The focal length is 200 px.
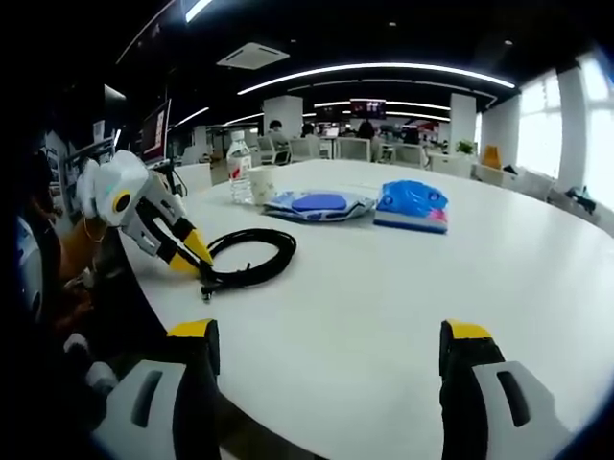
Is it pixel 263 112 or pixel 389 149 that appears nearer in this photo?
pixel 389 149

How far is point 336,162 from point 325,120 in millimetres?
3397

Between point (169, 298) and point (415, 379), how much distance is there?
26.1 cm

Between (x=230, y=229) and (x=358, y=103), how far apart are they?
3.90 metres

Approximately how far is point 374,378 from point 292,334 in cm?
7.8

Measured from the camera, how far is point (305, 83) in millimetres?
4499

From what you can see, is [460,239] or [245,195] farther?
[245,195]

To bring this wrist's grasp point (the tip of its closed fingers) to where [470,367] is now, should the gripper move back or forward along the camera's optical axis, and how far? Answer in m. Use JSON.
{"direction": "back", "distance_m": 0.077}

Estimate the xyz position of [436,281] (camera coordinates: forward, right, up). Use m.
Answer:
(0.210, 0.137, -0.058)

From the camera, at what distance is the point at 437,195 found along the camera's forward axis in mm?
322

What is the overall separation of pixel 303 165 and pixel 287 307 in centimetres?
93.0

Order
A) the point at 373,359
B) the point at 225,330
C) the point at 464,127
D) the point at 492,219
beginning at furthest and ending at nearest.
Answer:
the point at 464,127, the point at 492,219, the point at 225,330, the point at 373,359

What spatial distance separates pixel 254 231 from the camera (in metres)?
0.30

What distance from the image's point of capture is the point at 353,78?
422.0 centimetres

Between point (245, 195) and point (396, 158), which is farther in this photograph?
point (396, 158)

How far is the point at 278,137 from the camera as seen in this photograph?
11.299ft

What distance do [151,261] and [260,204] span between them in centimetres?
27.3

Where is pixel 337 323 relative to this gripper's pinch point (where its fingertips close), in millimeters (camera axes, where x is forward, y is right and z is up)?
(41, 2, -26)

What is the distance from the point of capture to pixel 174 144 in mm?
4014

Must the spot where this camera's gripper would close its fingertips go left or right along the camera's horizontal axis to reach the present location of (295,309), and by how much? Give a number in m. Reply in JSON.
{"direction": "left", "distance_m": 0.037}

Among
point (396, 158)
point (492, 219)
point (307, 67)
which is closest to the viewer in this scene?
point (492, 219)

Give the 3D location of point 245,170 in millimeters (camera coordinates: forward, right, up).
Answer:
(449, -186, 152)

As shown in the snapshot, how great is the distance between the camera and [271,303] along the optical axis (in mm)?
189

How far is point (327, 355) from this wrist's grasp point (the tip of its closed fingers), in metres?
0.04

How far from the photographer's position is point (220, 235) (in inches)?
12.61

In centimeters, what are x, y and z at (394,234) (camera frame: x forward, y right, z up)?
(31.9, 11.9, -0.2)

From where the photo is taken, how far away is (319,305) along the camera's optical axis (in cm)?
18.9
